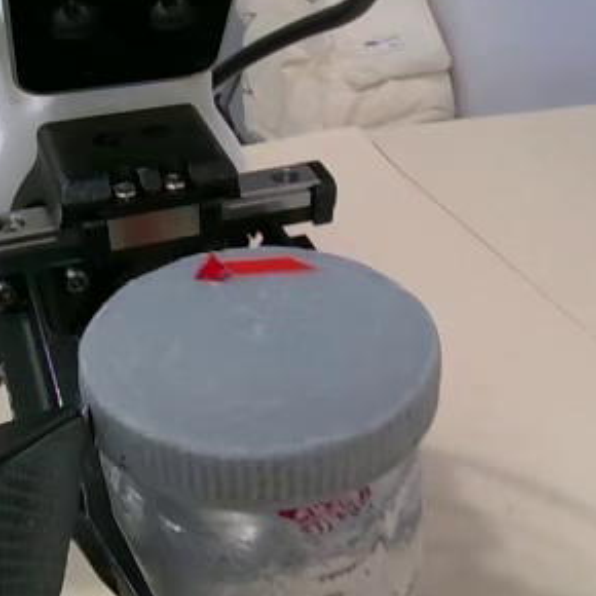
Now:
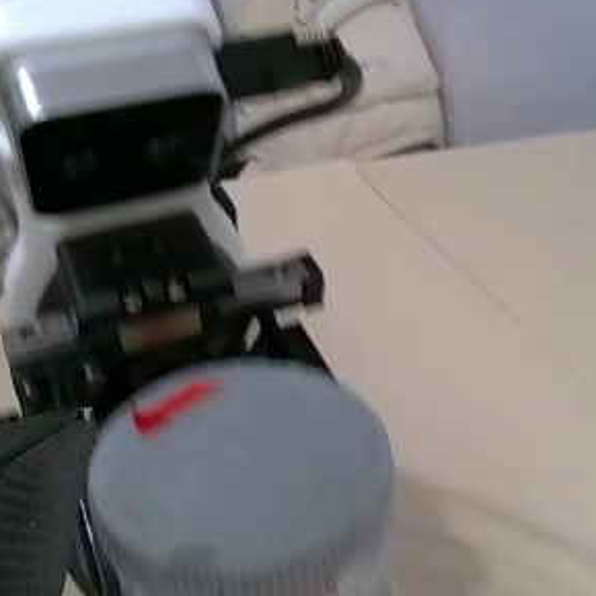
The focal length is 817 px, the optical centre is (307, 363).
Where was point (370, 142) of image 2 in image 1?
[380, 120]
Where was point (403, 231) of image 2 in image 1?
[415, 196]
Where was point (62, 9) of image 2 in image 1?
out of view
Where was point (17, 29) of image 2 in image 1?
out of view
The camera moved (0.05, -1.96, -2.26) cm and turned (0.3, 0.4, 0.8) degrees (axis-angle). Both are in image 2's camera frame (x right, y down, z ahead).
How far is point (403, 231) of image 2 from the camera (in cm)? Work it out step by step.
In image 1: (415, 196)
Lens distortion: small
Corrected for the turn = (415, 196) rotated by (-0.3, -0.4, -0.8) degrees = (407, 199)
Parallax in y = 199 - 231 = -32 px
Pixels from centre = 199 - 363 = -164 px
Depth = (focal length * move down - pixels from centre * move ahead) / parallax = (817 * (-1.96) - (-164) * (-2.26)) / (-32) = (-1601.32 - 370.64) / (-32) = -1971.96 / (-32) = 61.6 cm
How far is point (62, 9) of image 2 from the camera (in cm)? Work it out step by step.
In image 1: out of view, so can't triangulate
Estimated depth: about 15.0 cm
